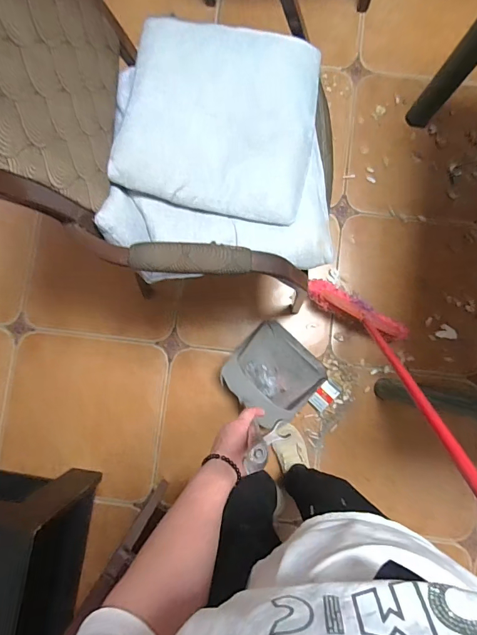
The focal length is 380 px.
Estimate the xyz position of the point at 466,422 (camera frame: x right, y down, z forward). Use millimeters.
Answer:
(809, 375, 1339)

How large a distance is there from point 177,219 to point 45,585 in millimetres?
879

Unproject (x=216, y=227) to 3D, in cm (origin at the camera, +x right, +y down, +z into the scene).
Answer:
(-4.3, -17.3, 72.1)

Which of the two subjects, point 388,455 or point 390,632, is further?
point 388,455

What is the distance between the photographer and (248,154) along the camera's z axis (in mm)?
713

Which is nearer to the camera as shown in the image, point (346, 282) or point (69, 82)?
point (69, 82)

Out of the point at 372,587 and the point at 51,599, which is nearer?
the point at 372,587

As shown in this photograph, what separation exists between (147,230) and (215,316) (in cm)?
55.4

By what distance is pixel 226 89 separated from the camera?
71.1 cm

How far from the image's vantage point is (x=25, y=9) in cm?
49.2

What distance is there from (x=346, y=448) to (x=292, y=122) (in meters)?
0.936

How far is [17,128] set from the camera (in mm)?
481

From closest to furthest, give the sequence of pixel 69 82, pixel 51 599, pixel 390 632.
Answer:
pixel 390 632 < pixel 69 82 < pixel 51 599

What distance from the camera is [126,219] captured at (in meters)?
0.660

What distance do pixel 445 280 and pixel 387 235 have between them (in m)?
0.238

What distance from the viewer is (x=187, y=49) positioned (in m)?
0.725

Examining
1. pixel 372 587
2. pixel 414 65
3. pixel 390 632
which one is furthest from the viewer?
pixel 414 65

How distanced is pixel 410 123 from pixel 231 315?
87.4 cm

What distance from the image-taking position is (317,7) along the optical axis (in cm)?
127.3

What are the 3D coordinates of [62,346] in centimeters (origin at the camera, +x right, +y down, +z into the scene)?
(-57.3, 9.5, 122.4)

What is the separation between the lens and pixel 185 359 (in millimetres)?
1195

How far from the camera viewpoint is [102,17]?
649mm

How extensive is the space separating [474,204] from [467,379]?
22.60 inches
